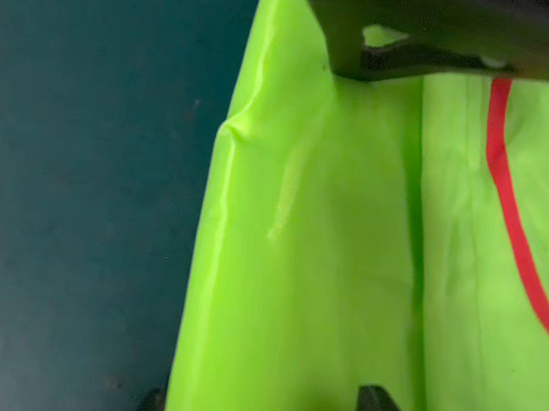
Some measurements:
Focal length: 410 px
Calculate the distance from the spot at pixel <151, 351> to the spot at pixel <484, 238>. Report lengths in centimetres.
It's about 10.4 centimetres.
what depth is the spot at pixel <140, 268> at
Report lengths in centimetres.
The camera is 11.2 centimetres from the spot at pixel <140, 268>.
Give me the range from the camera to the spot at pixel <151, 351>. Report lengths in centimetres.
It's 10.8 centimetres away.
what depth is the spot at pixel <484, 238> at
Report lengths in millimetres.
132 millimetres from the camera.
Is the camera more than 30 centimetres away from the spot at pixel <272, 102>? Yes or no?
no
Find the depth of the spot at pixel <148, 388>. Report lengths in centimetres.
The depth is 10.6 centimetres.
